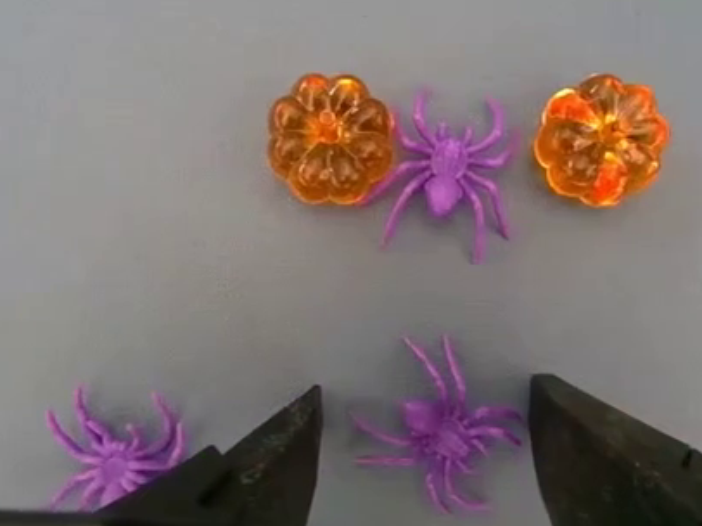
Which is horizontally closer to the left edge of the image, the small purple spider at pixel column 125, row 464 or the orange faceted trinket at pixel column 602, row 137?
the small purple spider

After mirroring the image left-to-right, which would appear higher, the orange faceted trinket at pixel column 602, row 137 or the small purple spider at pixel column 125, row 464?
the orange faceted trinket

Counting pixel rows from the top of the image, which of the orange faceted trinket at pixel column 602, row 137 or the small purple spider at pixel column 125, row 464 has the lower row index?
the orange faceted trinket

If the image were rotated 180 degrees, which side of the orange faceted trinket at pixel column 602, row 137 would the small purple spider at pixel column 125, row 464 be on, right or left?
right

